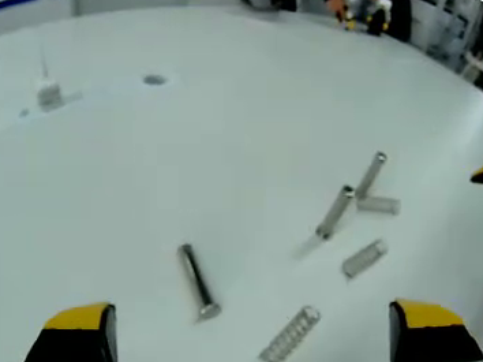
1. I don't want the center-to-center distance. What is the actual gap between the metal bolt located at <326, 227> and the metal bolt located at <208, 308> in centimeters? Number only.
11.0
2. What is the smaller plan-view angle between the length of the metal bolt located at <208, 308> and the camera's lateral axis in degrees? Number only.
62
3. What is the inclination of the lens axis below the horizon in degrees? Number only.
43
